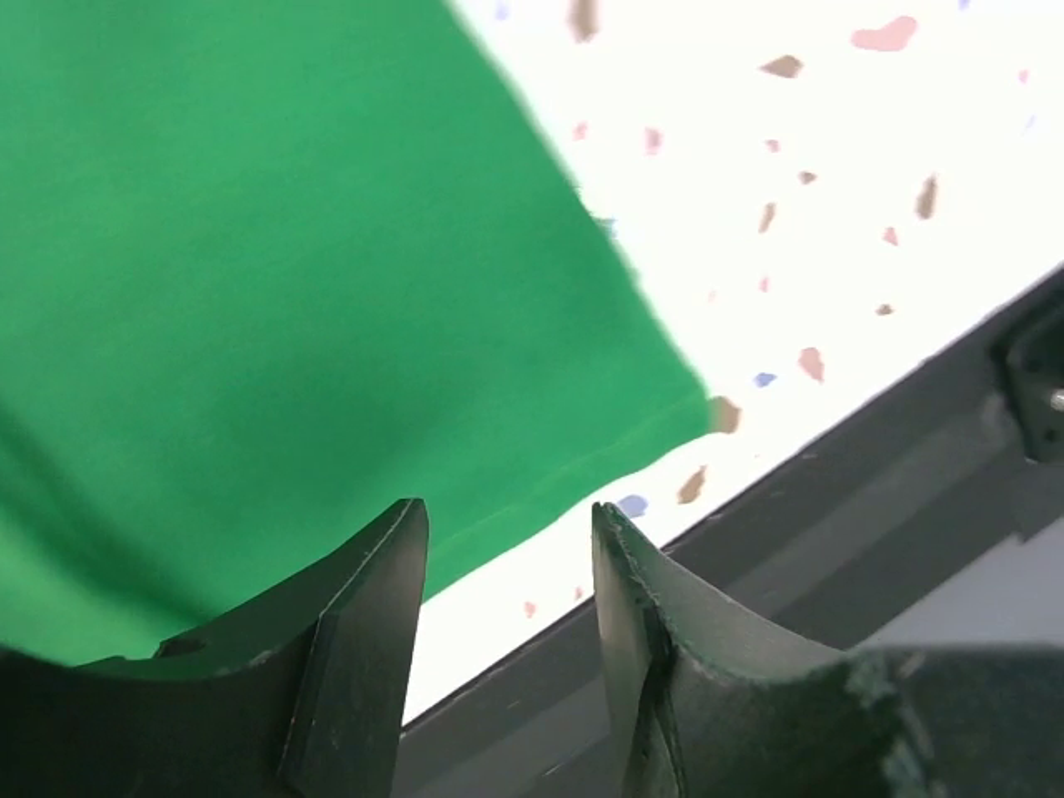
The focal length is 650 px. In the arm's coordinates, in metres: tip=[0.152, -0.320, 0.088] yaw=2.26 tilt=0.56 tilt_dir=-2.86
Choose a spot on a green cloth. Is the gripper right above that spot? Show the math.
Green cloth: pixel (311, 290)
Going straight down, the gripper lands at: (460, 405)
Gap right in the image ~ -0.044 m
Gap up in the image ~ 0.041 m
Image right, in the arm's axes = (cos(yaw), sin(yaw)) = (cos(2.26), sin(2.26)) = (-0.636, 0.772)
Image up, in the arm's axes = (-sin(yaw), cos(yaw)) = (-0.772, -0.636)
Move = gap right * image right + gap up * image up = -0.044 * (-0.636, 0.772) + 0.041 * (-0.772, -0.636) = (-0.004, -0.060) m
New position = tip + move = (0.152, -0.320) + (-0.004, -0.060) = (0.148, -0.380) m
Distance to move = sqrt((-0.004)**2 + (-0.060)**2) = 0.060 m
Lined up (within 0.02 m)? 0.060 >= 0.02, so no
